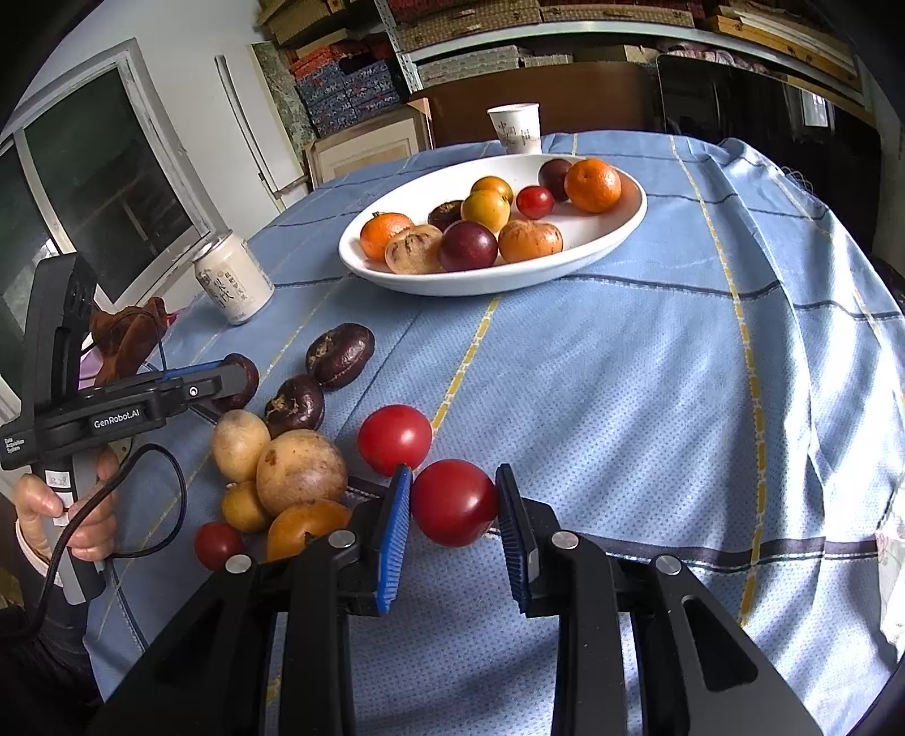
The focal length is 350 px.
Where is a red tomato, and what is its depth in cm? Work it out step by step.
Position in the image: (453, 499)
Endpoints: (420, 528), (486, 475)
Span in the image = √((486 - 420)² + (528 - 475)²) = 85 px
True span ≈ 2.8 cm
Depth = focal length × true span / span in the image = 350 × 2.8 / 85 = 11.5 cm
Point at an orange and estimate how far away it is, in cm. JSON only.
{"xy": [592, 182], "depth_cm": 22.4}
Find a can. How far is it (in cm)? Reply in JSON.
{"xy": [231, 274], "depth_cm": 27.6}
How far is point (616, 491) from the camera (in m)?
0.125
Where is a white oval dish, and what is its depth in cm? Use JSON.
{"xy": [453, 180], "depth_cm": 33.9}
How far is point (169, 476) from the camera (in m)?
0.201
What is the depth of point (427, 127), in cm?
106.1
